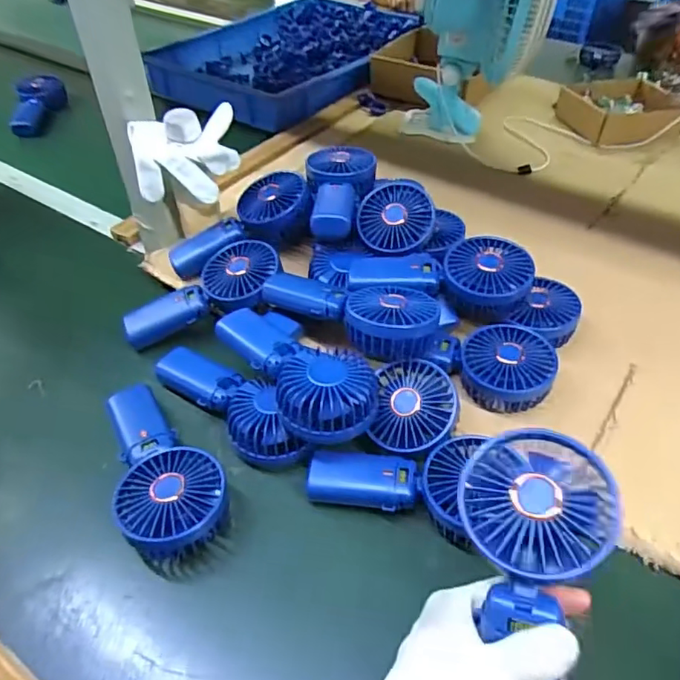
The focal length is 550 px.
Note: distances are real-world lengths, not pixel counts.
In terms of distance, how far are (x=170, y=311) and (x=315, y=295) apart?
0.550 feet

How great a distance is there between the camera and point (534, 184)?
32.23 inches

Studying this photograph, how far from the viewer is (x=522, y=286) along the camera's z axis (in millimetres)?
531

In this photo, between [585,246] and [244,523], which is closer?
[244,523]

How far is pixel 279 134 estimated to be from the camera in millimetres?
963

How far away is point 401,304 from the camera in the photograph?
0.51m

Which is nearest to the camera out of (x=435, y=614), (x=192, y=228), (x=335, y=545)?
(x=435, y=614)

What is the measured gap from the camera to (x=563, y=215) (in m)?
0.78

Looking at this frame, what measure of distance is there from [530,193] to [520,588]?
2.080 feet

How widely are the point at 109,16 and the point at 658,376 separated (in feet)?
2.10

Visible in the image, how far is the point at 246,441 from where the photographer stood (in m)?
0.49

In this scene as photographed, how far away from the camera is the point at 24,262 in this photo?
0.72 meters

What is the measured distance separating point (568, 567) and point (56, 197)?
81.9 centimetres

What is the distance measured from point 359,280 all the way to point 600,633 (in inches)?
15.63

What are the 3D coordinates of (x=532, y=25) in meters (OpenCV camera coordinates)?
(0.260, -0.425, 0.745)

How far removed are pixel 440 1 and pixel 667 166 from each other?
427mm

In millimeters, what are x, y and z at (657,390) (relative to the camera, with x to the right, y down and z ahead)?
(309, 50, 538)

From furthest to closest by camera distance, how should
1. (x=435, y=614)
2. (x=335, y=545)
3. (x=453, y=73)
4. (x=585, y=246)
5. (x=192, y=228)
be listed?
1. (x=453, y=73)
2. (x=585, y=246)
3. (x=192, y=228)
4. (x=335, y=545)
5. (x=435, y=614)

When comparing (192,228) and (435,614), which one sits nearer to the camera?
(435,614)

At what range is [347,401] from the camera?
17.72 inches

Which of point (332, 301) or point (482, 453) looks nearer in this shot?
point (482, 453)

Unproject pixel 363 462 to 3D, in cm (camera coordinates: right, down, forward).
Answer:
(2.0, 10.4, 47.0)

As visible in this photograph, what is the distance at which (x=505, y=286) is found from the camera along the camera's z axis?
1.746 feet
